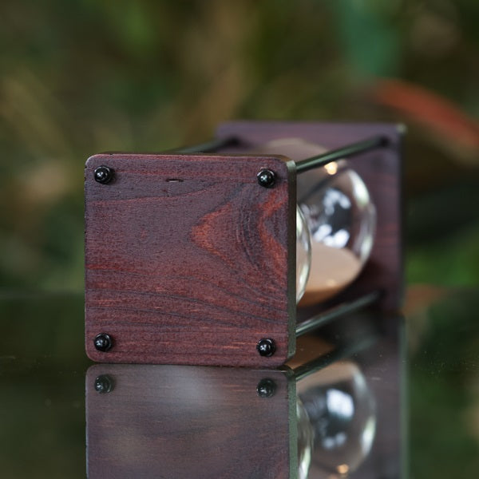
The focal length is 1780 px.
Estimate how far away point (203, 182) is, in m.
0.606
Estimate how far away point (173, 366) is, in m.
0.608
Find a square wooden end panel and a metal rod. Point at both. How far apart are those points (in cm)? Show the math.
Square wooden end panel: pixel (190, 259), depth ≈ 60.6 cm
Metal rod: pixel (342, 153), depth ≈ 67.9 cm
Difference in the image plane ≈ 6.8 cm
Depth difference = 67.9 - 60.6 = 7.3 cm
Distance = sqrt(difference in the image plane^2 + depth difference^2) = sqrt(6.8^2 + 7.3^2) = 10.0 cm
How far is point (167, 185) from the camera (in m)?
0.608
